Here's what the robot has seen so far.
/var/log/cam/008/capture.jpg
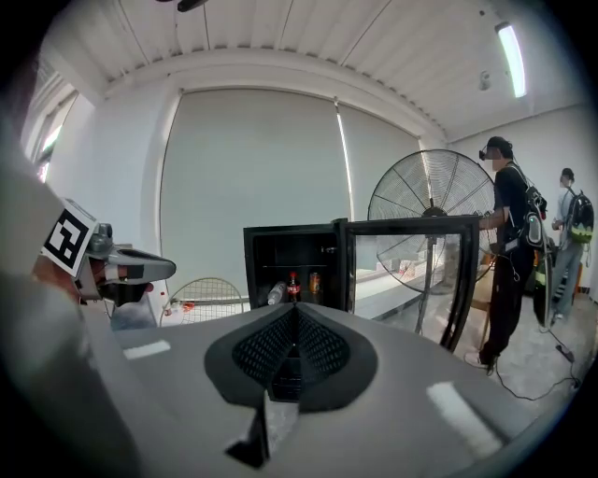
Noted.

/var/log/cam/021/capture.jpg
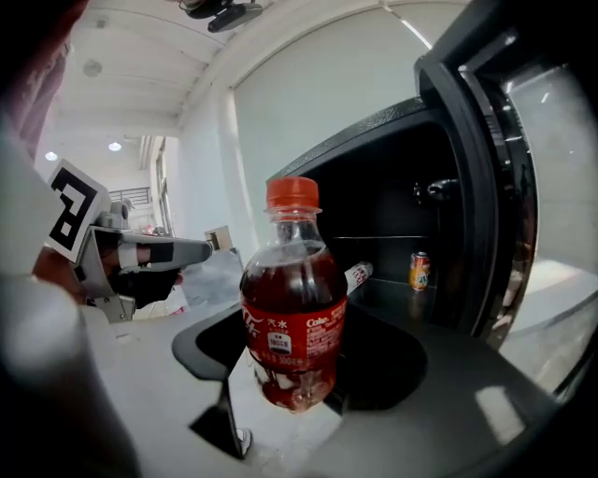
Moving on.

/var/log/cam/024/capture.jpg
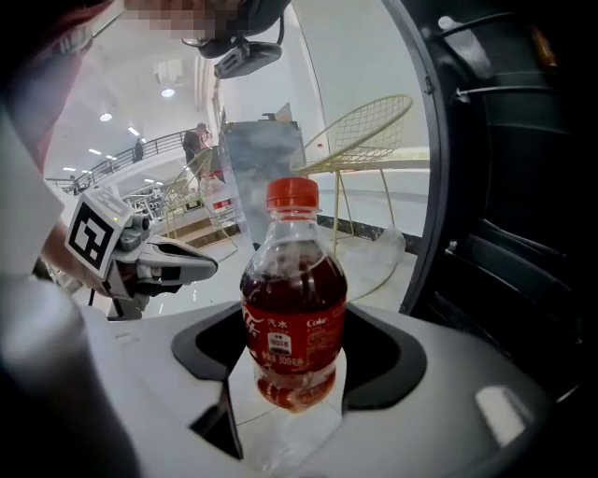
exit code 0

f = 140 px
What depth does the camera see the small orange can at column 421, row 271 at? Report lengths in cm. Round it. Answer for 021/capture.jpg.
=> The small orange can at column 421, row 271 sits about 29 cm away.
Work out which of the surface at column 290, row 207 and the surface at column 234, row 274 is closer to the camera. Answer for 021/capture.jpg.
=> The surface at column 290, row 207 is closer to the camera.
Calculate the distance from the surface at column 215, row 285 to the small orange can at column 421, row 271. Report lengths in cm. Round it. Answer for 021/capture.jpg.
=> That's roughly 116 cm.
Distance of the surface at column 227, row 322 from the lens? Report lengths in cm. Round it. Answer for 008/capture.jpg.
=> The camera is 7 cm from the surface at column 227, row 322.
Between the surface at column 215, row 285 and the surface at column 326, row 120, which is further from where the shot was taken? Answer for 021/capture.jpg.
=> That would be the surface at column 215, row 285.
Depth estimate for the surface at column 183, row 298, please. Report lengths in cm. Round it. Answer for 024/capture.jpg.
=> I'd say 55 cm.
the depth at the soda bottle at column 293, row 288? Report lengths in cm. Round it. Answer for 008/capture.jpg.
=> Looks like 62 cm.
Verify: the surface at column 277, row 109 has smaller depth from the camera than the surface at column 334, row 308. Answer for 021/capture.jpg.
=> No
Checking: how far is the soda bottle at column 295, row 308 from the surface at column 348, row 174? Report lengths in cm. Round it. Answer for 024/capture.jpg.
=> Just about 79 cm.
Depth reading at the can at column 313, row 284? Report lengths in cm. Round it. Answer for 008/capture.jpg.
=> The depth is 76 cm.
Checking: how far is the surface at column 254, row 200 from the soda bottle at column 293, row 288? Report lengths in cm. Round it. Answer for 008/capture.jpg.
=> Roughly 78 cm.
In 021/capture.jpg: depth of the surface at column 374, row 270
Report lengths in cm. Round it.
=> Maybe 46 cm.
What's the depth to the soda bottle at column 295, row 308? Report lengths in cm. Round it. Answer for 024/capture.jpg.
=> I'd say 7 cm.
